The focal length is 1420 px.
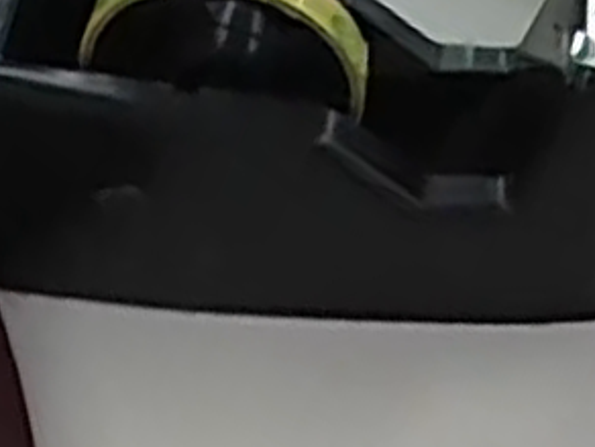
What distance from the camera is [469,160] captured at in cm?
41.0

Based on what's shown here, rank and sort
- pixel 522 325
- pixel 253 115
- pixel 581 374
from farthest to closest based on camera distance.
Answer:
pixel 581 374 → pixel 522 325 → pixel 253 115

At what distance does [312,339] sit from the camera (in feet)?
1.449

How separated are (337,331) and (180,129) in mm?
87

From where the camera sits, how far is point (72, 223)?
427mm

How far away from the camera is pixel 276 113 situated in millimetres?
389

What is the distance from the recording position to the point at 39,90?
1.292 ft

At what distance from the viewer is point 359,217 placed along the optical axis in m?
0.409

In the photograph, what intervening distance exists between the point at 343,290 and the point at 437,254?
3.3cm

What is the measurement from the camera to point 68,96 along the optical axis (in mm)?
395

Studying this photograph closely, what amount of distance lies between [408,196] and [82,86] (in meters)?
0.096

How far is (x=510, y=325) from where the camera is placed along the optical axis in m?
0.436

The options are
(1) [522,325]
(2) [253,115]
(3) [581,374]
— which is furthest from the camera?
(3) [581,374]

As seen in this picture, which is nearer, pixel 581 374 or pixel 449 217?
pixel 449 217

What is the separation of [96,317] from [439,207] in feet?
0.369

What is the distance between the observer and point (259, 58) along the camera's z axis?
408 mm

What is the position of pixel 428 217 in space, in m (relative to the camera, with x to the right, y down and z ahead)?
(0.037, -0.002, 0.407)

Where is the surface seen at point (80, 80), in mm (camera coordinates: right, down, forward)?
(-60, -39, 392)

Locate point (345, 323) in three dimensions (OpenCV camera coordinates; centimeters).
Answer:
(1.5, 3.1, 44.2)

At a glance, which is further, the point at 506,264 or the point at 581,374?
the point at 581,374

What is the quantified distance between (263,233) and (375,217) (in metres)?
0.035

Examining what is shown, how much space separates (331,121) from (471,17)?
18.2cm

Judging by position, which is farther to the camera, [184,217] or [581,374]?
[581,374]
